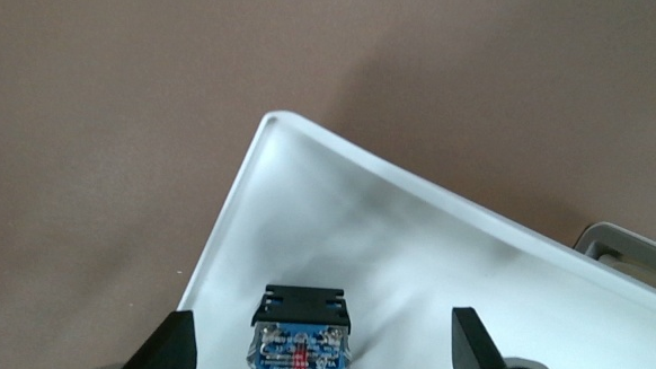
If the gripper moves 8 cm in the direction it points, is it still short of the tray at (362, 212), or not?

no

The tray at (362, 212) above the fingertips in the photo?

yes

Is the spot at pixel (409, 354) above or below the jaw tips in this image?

below

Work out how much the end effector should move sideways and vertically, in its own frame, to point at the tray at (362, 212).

right 1.6 cm and up 2.9 cm

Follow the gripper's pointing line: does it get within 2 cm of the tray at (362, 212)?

no

